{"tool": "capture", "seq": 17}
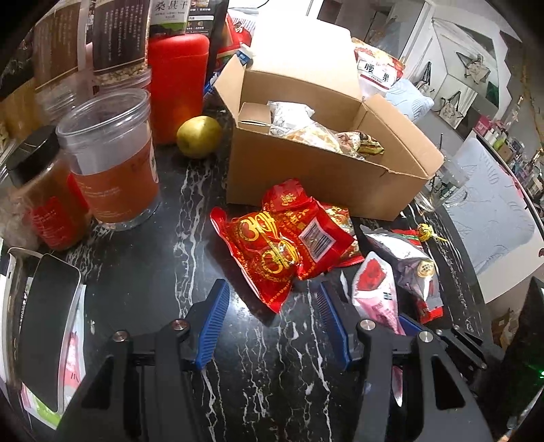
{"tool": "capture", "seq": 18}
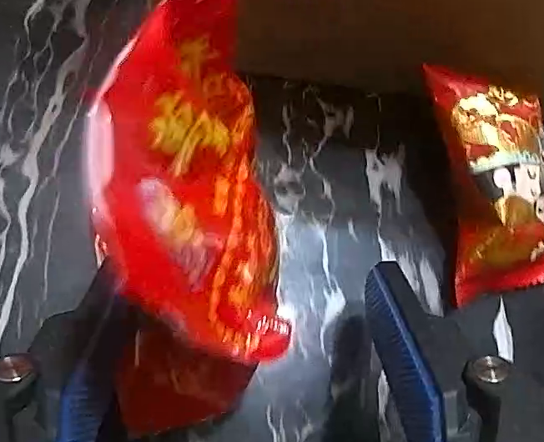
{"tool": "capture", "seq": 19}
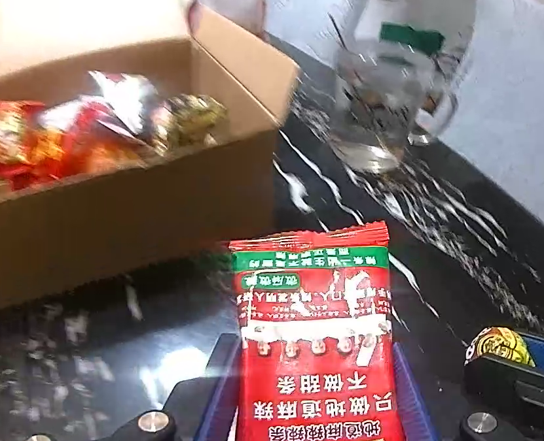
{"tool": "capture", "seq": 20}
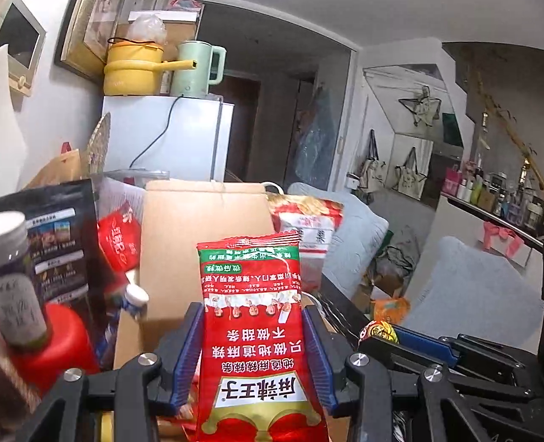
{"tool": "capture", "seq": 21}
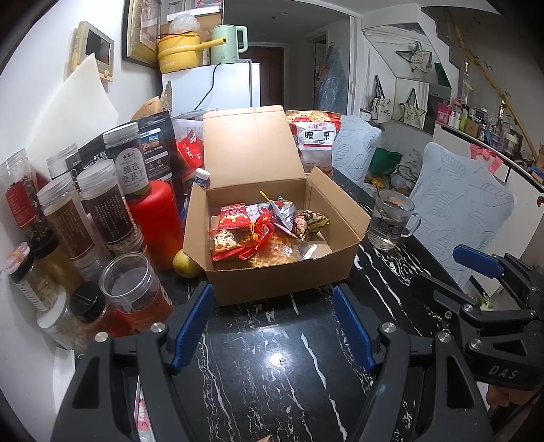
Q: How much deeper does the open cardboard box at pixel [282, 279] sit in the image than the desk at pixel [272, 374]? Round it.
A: 0.07 meters
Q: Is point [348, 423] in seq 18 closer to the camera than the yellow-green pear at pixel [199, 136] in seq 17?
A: yes
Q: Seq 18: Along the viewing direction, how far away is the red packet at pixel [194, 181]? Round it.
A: 0.08 meters
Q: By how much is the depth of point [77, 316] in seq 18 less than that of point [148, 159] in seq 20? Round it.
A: 0.78 meters
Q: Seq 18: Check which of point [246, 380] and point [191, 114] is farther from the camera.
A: point [246, 380]
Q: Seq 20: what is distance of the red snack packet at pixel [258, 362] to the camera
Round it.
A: 0.10 meters
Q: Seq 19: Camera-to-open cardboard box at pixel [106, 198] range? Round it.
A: 0.21 meters
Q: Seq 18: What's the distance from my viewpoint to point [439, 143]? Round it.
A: 0.17 meters
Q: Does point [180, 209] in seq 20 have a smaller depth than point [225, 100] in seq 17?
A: no
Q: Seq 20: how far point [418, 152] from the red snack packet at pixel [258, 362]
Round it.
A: 2.80 meters
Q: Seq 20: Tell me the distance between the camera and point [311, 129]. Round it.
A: 2.19 meters
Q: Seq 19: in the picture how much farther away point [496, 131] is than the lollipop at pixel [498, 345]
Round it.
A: 0.51 meters
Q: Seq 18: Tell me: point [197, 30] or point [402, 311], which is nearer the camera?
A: point [197, 30]
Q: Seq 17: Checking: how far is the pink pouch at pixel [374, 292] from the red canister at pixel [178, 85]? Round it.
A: 0.29 meters
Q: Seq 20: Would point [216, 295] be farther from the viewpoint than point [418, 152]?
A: no
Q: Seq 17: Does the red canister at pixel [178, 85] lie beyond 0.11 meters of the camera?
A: yes
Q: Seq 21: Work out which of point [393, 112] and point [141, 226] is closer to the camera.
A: point [141, 226]
